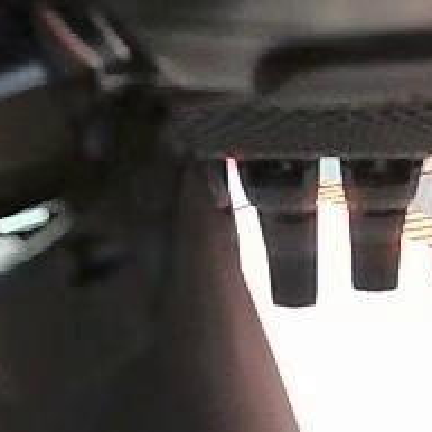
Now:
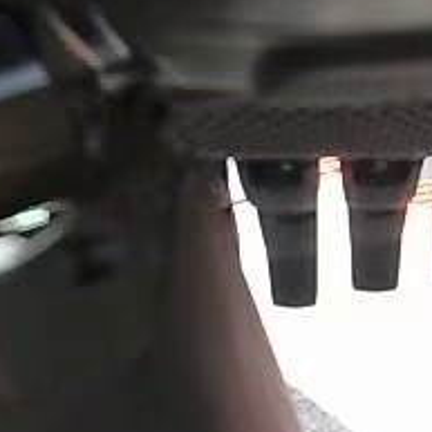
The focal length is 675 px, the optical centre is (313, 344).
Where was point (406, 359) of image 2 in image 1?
[361, 383]
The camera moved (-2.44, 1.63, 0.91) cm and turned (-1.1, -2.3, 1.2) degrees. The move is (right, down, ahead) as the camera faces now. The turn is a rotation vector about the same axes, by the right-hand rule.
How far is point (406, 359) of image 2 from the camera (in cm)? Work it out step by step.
In image 1: (361, 383)
Lens distortion: small
Corrected for the turn = (361, 383) rotated by (1.1, 2.3, -1.2) degrees = (389, 369)
Shift in x = 389 - 406 = -17 px
Pixels from centre = 389 - 313 = 76 px
Depth = (focal length * move right - pixels from centre * move ahead) / shift = (675 * (-2.44) - 76 * 0.91) / (-17) = (-1647 - 69.16) / (-17) = -1716.16 / (-17) = 101.0 cm
